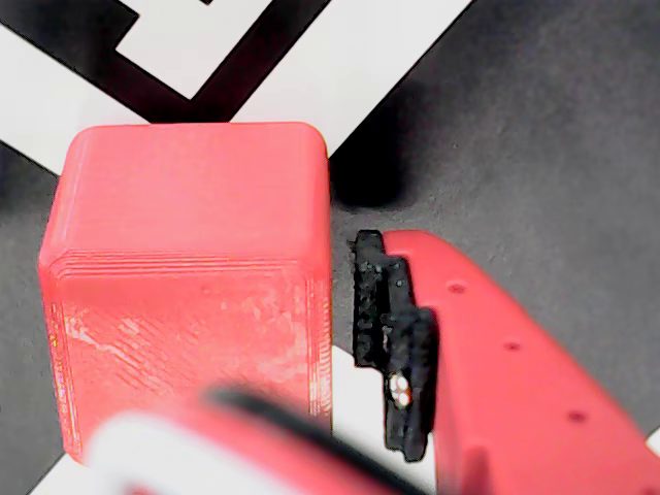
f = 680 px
Query: How far is the checkerboard mat located at <535, 135> from me, looking through this camera, in centimetres? Reply in plain English.
Result: Approximately 5.9 centimeters.
Query: How far is point <638, 168> from me, looking through this camera, in centimetres? Reply in plain English.
Result: Approximately 6.1 centimeters.
Query: How far is point <622, 358> from me, looking through this camera, in centimetres? Reply in plain English.
Result: Approximately 6.9 centimeters.
Query: How far is point <632, 268> from me, looking through this camera, in centimetres? Reply in plain English.
Result: Approximately 6.5 centimeters.
Query: How far is point <634, 293> from me, looking through this camera, in centimetres? Reply in plain English.
Result: Approximately 6.6 centimeters.
